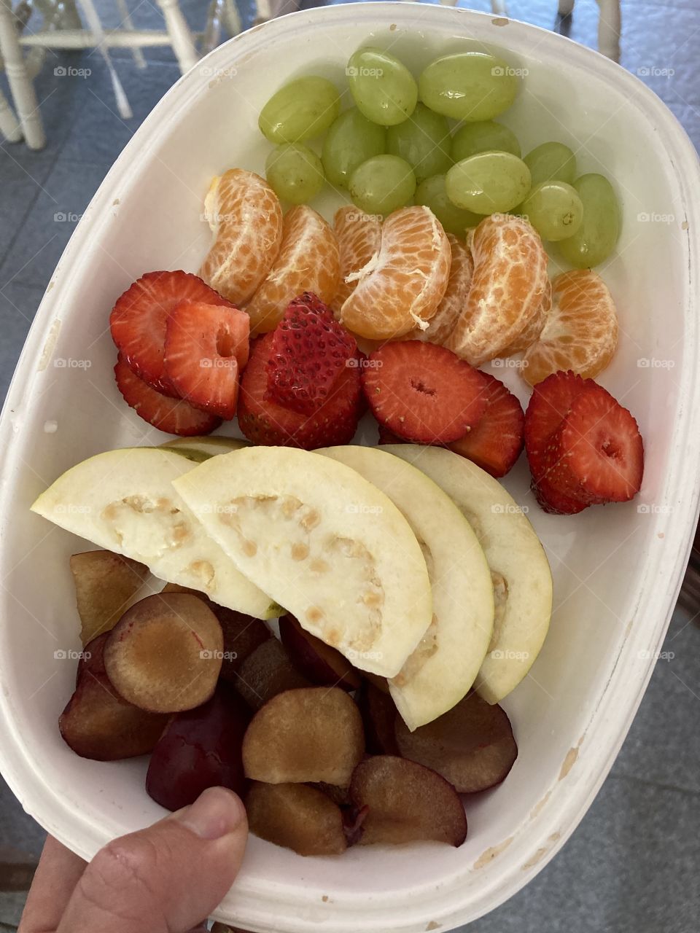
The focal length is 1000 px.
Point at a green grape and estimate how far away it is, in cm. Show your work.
Pixel: (469, 86)
Edge pixels: (418, 86), (517, 86)
Size in the image = 517 - 418 = 99 px
Physical size ≈ 2.9 cm
Depth = focal length × physical size / size in the image = 1000 × 2.9 / 99 = 29.3 cm
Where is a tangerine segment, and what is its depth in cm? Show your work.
Pixel: (500, 289)
Edge pixels: (478, 365), (520, 217)
Size in the image = √((520 - 478)² + (365 - 217)²) = 154 px
Physical size ≈ 4.2 cm
Depth = focal length × physical size / size in the image = 1000 × 4.2 / 154 = 27.3 cm
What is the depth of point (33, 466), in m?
0.270
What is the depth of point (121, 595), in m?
0.277
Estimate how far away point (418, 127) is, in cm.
30.2
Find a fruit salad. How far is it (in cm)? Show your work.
Pixel: (323, 528)
Edge pixels: (250, 825), (469, 52)
Size in the image = √((469 - 250)² + (825 - 52)²) = 803 px
Physical size ≈ 21.4 cm
Depth = focal length × physical size / size in the image = 1000 × 21.4 / 803 = 26.7 cm
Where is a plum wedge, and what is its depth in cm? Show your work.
Pixel: (200, 751)
Edge pixels: (159, 802), (240, 700)
Size in the image = √((240 - 159)² + (802 - 700)²) = 130 px
Physical size ≈ 3.3 cm
Depth = focal length × physical size / size in the image = 1000 × 3.3 / 130 = 25.4 cm
